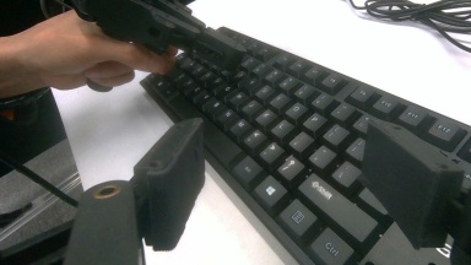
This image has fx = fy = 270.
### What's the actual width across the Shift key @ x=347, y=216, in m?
0.014 meters.

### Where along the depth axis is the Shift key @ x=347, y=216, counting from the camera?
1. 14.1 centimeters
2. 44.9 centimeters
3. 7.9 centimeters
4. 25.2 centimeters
1

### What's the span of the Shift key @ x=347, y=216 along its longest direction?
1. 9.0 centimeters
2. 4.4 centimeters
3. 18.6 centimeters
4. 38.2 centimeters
2

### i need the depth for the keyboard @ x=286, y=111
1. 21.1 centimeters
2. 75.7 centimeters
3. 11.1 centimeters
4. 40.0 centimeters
1

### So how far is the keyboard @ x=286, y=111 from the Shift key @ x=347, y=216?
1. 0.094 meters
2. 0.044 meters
1

